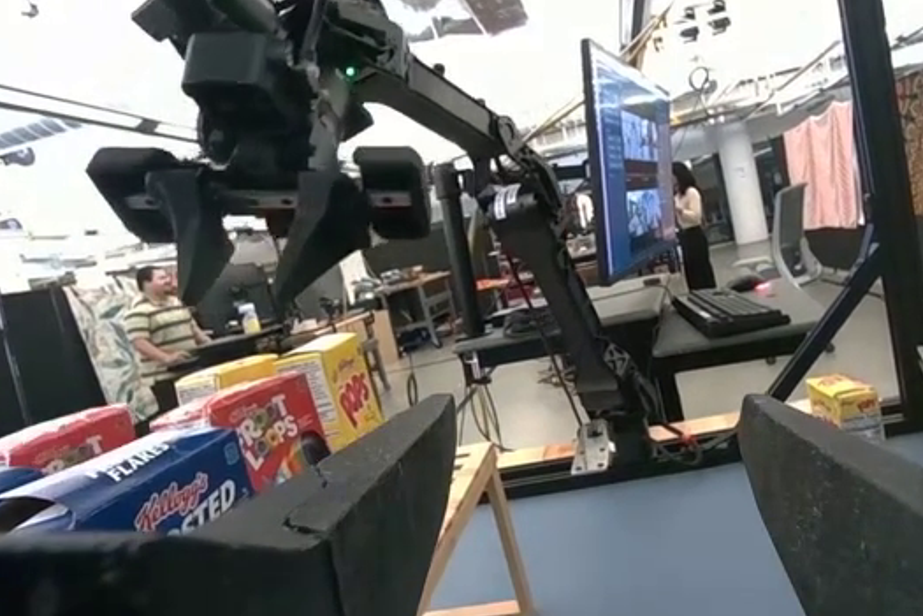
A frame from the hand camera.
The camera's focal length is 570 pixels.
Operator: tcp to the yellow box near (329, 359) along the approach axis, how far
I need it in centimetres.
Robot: 28.4
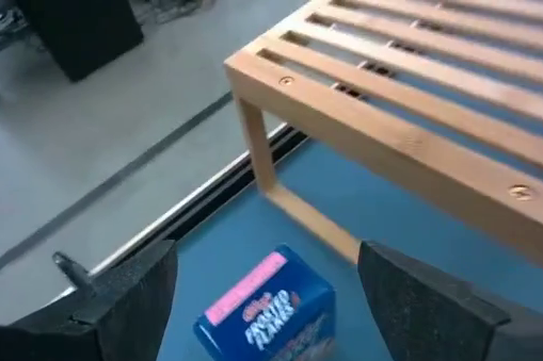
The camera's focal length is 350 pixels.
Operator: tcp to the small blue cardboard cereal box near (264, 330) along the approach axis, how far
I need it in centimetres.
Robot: 4.8
